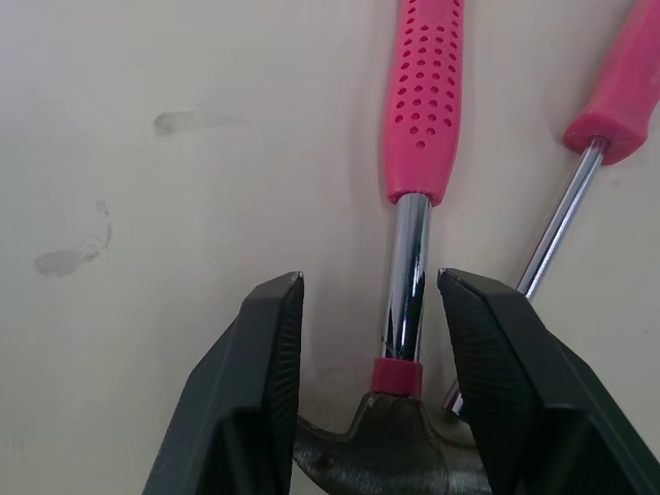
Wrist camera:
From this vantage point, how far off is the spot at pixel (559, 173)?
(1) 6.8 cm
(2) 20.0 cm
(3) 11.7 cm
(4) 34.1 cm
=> (3)
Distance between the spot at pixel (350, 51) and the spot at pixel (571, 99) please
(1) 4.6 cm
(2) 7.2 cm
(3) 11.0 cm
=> (2)
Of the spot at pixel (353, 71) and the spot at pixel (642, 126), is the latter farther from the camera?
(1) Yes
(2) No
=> (2)
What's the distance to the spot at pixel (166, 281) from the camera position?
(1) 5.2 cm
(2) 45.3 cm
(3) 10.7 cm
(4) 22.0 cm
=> (3)
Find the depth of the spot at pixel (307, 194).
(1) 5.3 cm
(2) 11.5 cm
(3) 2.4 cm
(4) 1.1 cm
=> (2)
